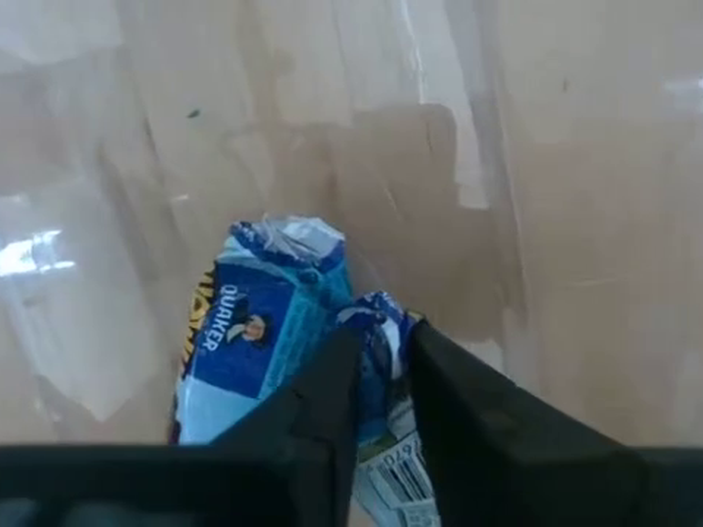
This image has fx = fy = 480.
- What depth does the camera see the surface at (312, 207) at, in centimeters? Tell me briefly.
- 13 cm or so.
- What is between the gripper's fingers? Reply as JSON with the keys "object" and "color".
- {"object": "crinkled wrapper", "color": "blue"}
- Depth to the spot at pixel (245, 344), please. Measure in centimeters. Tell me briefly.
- About 10 cm.
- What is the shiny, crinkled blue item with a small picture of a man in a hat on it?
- It is a Quaker snack wrapper or packet.
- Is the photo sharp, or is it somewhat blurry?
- The photo is somewhat blurry, with soft detail throughout.
